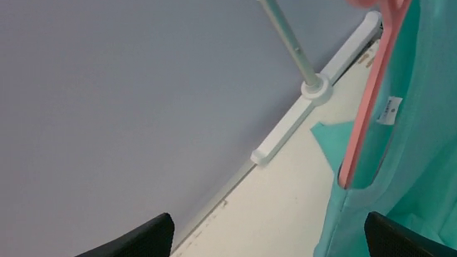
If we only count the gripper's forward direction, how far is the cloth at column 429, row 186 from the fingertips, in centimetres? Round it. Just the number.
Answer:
20
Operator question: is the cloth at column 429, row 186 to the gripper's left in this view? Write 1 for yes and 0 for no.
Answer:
0
